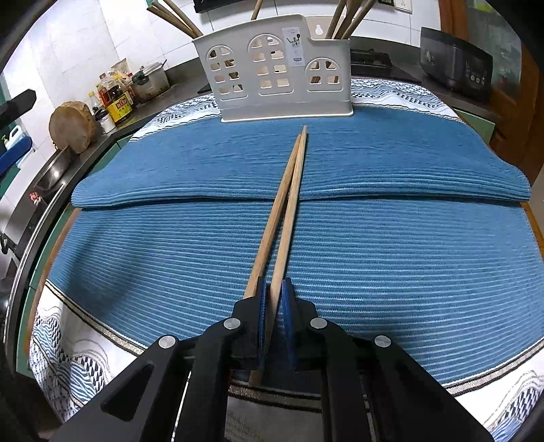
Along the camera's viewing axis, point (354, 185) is 154 mm out.
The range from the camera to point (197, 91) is 598 mm.
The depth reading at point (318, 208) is 160 mm.
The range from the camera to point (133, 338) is 122 mm.
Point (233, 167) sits 199 mm from the camera.
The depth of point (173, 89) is 780 mm.
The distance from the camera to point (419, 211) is 139 mm.
